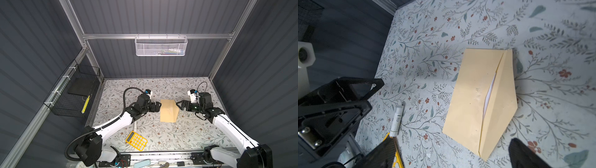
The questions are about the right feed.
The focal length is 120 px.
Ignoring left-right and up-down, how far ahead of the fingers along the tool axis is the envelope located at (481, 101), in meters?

about 0.151 m

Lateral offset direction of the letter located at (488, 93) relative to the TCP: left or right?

right

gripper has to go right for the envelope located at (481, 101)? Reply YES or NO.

YES

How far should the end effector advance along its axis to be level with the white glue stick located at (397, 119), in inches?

about 9.5 in

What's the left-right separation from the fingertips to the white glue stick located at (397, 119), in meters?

left: 0.184 m

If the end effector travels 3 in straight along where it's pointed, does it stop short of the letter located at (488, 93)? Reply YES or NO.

YES

